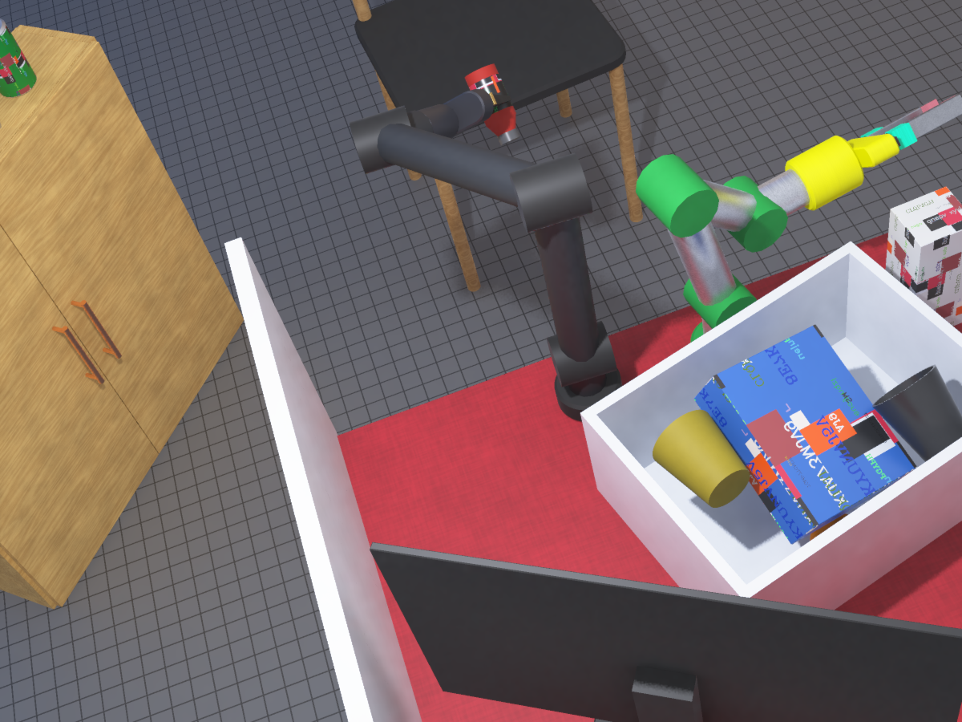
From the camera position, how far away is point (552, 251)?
1.472 m

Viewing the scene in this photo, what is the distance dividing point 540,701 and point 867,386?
2.038 ft

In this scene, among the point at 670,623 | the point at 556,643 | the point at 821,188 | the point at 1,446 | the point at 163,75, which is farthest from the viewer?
the point at 163,75

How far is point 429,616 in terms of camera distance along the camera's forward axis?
126.9cm

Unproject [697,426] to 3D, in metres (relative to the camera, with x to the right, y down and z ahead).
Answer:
(0.242, 0.073, 1.494)

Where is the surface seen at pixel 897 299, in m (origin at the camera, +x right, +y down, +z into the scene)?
(0.490, -0.072, 1.575)

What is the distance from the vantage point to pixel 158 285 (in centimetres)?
259.9

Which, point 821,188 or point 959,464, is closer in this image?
point 959,464

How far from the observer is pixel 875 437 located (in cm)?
151.4

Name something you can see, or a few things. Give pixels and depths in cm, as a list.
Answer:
- box (804, 432): 149.6 cm

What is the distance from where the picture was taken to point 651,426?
5.338 ft

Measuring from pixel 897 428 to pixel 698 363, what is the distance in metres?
0.238

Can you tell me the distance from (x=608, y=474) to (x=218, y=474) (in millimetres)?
1278

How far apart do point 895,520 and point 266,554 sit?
4.572 ft

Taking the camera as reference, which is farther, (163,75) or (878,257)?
(163,75)

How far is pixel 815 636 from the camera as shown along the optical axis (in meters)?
1.096

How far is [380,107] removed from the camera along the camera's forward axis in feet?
10.626

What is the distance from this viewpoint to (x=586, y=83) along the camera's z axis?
315.2 cm
